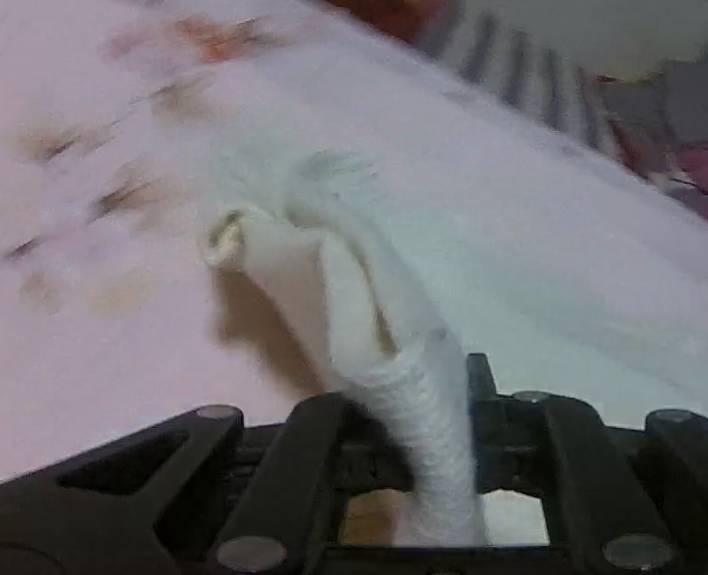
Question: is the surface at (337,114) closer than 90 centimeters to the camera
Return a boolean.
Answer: True

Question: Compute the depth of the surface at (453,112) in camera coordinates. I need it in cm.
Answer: The depth is 47.1 centimeters.

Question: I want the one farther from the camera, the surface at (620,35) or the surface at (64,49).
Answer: I'd go with the surface at (620,35).

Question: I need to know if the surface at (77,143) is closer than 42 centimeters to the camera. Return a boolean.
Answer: True

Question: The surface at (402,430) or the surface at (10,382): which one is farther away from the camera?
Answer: I'd go with the surface at (10,382).

